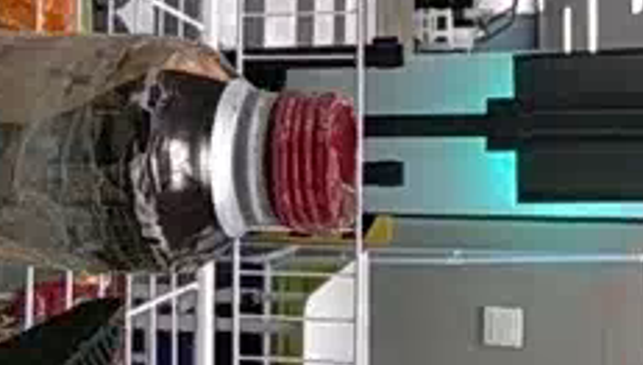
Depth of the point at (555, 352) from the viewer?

194 centimeters

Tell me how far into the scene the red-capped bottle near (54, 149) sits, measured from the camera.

14 centimeters

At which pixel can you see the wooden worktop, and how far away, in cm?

no wooden worktop in view

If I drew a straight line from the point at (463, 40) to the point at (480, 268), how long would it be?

777 centimeters

